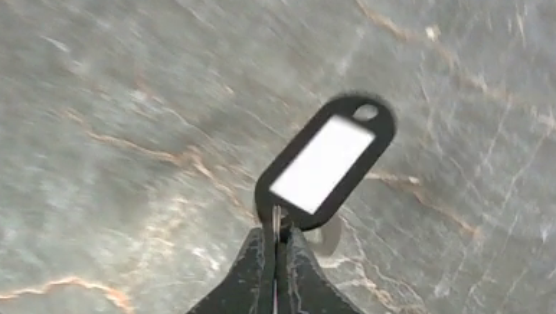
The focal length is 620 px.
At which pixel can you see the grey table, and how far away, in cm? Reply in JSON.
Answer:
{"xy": [540, 39], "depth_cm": 22.7}

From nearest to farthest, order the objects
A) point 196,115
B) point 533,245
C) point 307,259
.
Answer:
point 307,259 < point 533,245 < point 196,115

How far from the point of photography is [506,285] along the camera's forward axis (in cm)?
22.2

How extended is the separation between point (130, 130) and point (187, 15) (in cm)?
5.3

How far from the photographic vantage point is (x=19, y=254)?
0.871ft

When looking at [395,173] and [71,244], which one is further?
[71,244]

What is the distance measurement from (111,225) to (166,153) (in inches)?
1.49

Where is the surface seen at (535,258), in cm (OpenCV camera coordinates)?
(9.2, 3.6, 22.0)

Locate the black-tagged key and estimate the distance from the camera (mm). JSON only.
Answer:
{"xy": [324, 162], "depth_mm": 154}

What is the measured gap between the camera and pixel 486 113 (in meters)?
0.229

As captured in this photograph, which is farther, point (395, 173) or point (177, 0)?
point (177, 0)

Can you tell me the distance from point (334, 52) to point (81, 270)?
0.137 meters

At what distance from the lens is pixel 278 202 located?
151mm

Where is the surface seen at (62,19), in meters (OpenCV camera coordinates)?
(-0.093, -0.059, 0.271)

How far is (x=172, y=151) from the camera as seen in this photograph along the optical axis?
254 mm

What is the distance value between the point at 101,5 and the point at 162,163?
0.244 feet

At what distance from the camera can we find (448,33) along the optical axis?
0.235 m

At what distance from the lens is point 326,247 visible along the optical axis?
0.237 m

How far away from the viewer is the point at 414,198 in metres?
0.232
